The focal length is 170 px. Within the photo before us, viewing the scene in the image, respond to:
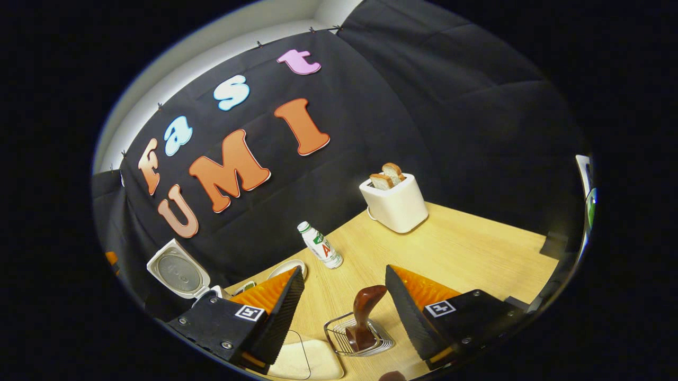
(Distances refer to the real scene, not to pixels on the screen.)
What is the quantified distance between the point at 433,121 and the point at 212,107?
1130 millimetres

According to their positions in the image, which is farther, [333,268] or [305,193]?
[305,193]

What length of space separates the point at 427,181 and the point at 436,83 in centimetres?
63.1

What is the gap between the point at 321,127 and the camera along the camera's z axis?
729mm

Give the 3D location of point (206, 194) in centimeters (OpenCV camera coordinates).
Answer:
(-65.7, 0.8, 63.5)

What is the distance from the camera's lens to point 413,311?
0.07 m

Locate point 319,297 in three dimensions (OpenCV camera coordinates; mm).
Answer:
(-61, 326, 387)

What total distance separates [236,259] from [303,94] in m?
1.03

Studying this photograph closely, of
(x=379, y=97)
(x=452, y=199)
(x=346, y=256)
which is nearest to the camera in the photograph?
(x=346, y=256)

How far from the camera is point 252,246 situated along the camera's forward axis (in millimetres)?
739

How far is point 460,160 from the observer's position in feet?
2.23

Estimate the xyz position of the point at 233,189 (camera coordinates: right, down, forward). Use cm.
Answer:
(-50.0, -2.0, 67.0)

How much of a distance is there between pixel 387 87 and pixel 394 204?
803mm

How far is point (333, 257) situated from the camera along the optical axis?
47.9 centimetres

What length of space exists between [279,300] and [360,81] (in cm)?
100.7

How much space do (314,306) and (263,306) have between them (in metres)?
0.39

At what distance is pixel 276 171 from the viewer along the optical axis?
2.340ft

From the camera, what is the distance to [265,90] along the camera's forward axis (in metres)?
0.62

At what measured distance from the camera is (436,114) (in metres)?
0.65

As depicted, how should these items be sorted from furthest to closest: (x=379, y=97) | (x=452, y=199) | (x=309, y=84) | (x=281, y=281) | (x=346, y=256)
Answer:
1. (x=452, y=199)
2. (x=379, y=97)
3. (x=309, y=84)
4. (x=346, y=256)
5. (x=281, y=281)

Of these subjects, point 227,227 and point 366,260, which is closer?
point 366,260

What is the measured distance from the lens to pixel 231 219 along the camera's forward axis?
0.69m

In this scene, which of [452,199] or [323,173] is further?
[452,199]
